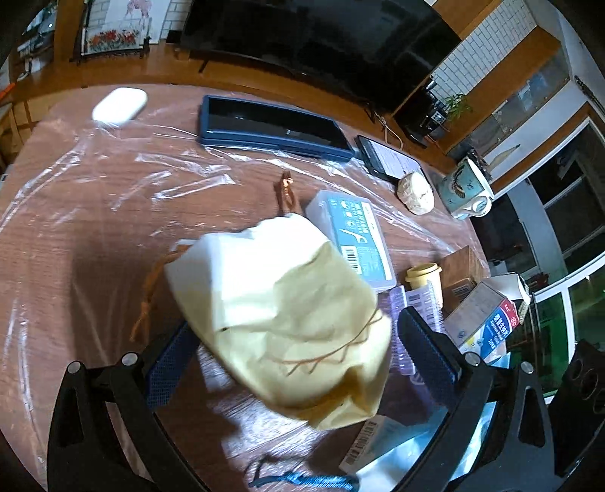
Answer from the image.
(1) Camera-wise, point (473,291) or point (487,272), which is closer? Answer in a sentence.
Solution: In the depth comparison of point (473,291) and point (487,272), the closer one is point (473,291).
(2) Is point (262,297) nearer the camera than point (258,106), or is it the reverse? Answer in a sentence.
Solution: Comparing point (262,297) with point (258,106), the nearer to the camera is point (262,297).
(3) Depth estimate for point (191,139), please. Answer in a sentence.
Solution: The z-distance from the camera to point (191,139) is 16.5 cm.
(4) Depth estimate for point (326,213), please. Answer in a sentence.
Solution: The picture puts point (326,213) at a depth of 16.5 cm.
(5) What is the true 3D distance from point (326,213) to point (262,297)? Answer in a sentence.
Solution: The estimated distance from point (262,297) to point (326,213) is 9.0 cm.
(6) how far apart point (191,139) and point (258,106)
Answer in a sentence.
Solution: Taking depth into account, point (191,139) and point (258,106) are 7.8 cm apart.
